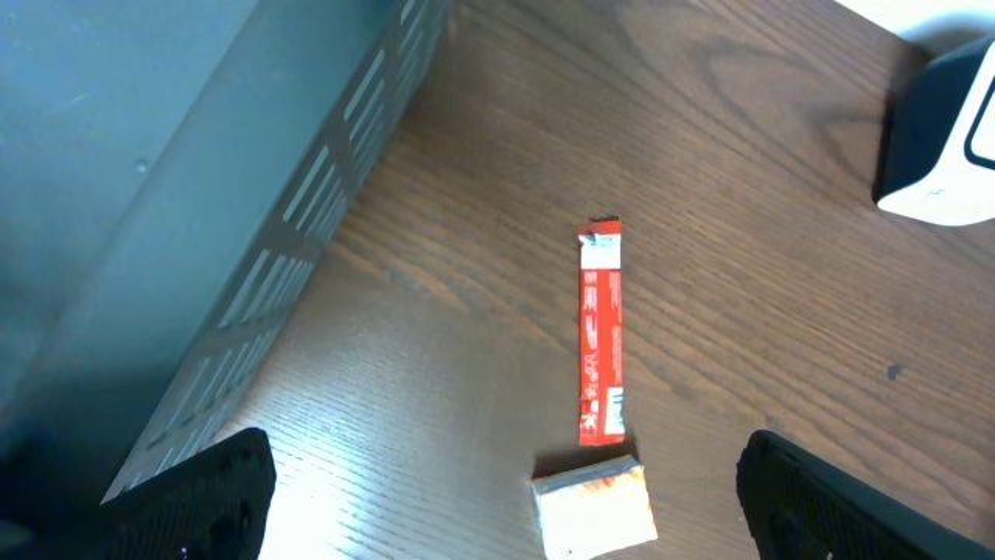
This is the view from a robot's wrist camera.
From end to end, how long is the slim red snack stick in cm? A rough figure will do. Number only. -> 16
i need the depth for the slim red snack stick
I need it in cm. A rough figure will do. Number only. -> 35
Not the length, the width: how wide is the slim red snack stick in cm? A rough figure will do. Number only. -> 3
